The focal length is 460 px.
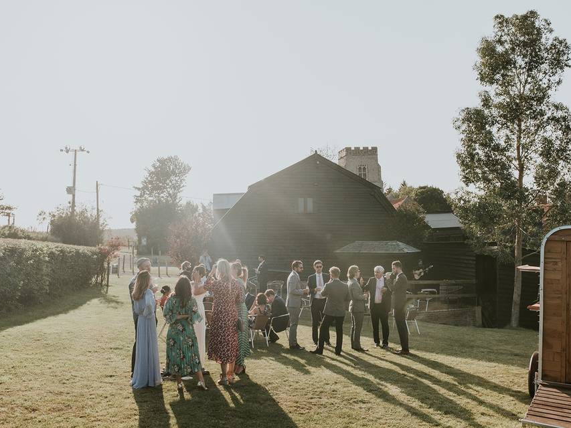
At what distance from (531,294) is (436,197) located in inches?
1658

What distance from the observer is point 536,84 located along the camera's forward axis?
17.8m

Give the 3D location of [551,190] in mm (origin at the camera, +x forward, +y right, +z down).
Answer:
(17636, 10346, -896)

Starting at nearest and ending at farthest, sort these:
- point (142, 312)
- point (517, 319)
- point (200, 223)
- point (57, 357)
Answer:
point (142, 312)
point (57, 357)
point (517, 319)
point (200, 223)

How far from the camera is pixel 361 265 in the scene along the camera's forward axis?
27.3m

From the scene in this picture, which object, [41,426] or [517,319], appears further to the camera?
[517,319]

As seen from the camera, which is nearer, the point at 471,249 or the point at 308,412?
the point at 308,412

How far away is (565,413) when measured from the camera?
5.59m

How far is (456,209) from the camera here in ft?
61.4

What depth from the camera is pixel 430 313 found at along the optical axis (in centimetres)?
1727

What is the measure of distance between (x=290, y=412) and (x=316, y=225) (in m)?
21.4

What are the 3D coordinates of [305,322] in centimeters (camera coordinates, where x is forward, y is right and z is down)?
(1638, 72, 385)

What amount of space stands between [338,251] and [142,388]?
56.9 feet

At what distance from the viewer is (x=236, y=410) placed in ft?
22.5

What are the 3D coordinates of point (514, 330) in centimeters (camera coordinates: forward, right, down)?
(1663, 839, 428)

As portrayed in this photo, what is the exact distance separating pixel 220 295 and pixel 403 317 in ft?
16.1

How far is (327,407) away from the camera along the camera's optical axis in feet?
23.4

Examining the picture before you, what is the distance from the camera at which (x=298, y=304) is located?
1173cm

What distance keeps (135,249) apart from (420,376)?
75.0 metres

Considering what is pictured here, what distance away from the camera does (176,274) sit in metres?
42.3

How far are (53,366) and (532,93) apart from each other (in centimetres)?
1827

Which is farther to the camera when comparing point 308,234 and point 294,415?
point 308,234

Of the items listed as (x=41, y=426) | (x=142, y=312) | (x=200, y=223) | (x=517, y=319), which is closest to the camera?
(x=41, y=426)
